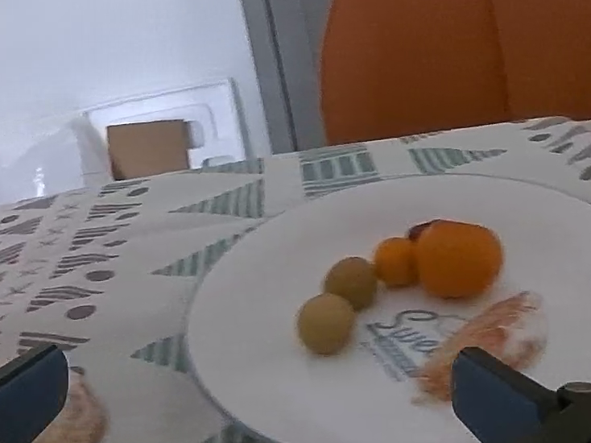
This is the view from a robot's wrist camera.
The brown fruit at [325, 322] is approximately 2.5 cm in width.
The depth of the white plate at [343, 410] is 23.2 cm.
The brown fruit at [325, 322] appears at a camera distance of 26.3 cm.
